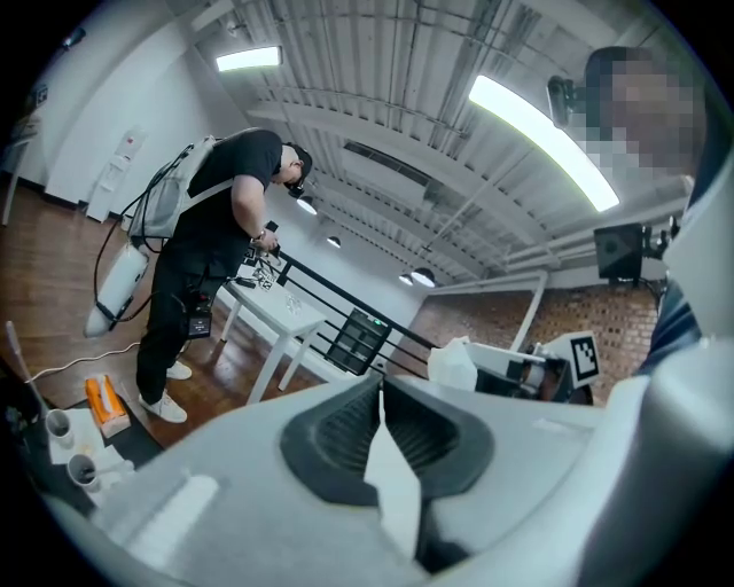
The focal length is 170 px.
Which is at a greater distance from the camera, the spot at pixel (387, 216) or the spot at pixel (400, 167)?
the spot at pixel (387, 216)
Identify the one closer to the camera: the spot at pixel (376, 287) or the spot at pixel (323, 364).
the spot at pixel (323, 364)
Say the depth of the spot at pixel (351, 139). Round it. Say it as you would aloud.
one hundred seventy-four centimetres
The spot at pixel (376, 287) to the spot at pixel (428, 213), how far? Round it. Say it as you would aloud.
two hundred thirty-four centimetres
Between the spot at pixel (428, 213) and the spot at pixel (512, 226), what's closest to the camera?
the spot at pixel (512, 226)
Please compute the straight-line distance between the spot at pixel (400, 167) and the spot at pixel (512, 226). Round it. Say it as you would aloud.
one hundred fifty-seven centimetres
